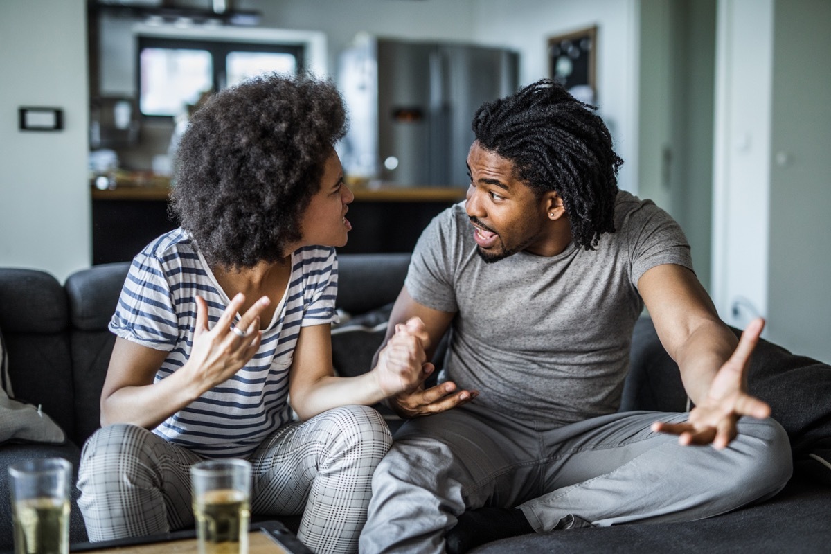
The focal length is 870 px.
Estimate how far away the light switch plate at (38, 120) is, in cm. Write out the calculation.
Endpoints: (19, 118), (62, 119)
Actual span ≈ 17.6 cm
Span in pixels = √((62 − 19)² + (119 − 118)²) = 43 px
Depth = focal length × actual span ÷ span in pixels = 870 × 17.6 ÷ 43 = 356.1 cm
